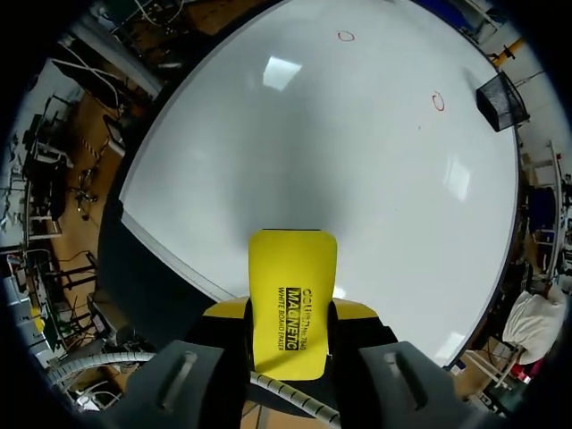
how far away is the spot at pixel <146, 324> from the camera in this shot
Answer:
Roughly 7.1 inches.
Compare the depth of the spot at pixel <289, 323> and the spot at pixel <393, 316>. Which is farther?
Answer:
The spot at pixel <393, 316>.
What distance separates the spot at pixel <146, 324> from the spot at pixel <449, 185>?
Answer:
Roughly 17.5 inches.
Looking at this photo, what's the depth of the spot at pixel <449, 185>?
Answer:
Roughly 6.5 inches.
